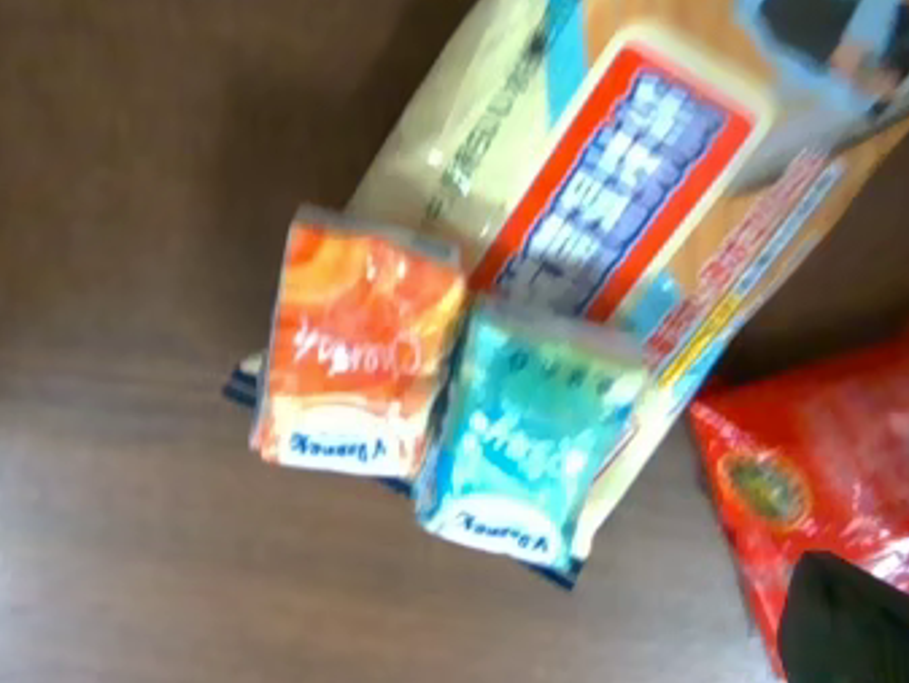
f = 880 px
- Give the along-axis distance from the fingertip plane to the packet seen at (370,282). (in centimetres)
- 15.5 centimetres
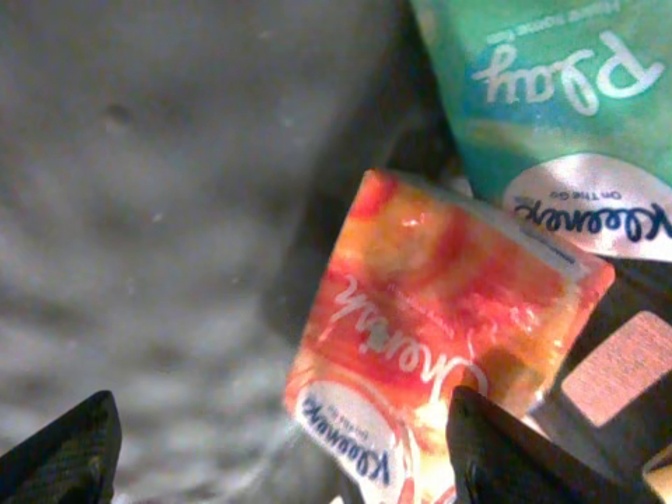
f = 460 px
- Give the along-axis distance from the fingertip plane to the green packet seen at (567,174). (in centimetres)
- 1.9 centimetres
